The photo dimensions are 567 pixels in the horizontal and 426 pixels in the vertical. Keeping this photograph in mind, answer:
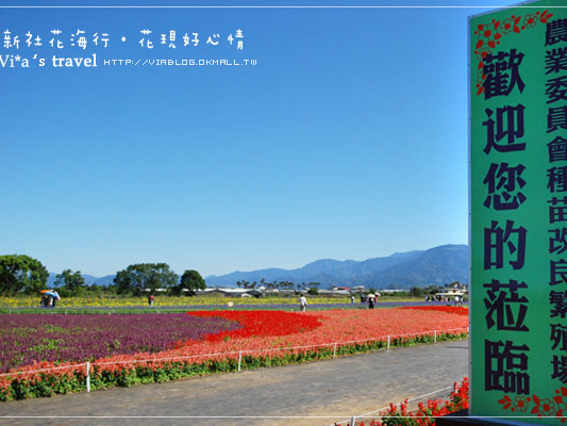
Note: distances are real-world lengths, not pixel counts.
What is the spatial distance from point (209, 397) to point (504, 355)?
23.7ft

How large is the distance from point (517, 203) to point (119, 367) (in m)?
10.0

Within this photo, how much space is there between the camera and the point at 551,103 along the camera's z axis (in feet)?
21.2

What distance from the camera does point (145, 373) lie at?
45.2 ft

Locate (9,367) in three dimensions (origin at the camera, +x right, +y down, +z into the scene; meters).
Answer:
(-5.90, 3.33, 12.45)

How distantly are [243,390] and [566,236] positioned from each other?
8.71 m

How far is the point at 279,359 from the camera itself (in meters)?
16.9

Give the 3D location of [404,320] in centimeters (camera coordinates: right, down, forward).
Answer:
(616, 543, 2901)

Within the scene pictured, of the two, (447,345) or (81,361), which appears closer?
(81,361)

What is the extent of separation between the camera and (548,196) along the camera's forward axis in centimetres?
632

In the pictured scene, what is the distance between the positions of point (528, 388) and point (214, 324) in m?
19.0

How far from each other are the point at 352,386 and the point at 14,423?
7325 mm

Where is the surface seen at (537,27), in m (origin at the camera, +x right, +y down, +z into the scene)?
(3.00, -2.19, 6.72)

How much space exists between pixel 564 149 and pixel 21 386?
10.9 m

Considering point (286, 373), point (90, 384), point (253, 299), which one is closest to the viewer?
point (90, 384)

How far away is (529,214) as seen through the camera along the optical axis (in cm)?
641

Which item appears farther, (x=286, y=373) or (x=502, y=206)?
(x=286, y=373)

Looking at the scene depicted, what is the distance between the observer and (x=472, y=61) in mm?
7181

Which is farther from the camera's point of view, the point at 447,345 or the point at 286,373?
the point at 447,345

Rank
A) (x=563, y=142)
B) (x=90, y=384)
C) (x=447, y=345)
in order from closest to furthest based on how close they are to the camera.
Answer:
(x=563, y=142), (x=90, y=384), (x=447, y=345)

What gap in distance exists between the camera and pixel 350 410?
1100cm

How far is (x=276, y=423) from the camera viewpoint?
9918 mm

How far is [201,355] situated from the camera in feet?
49.5
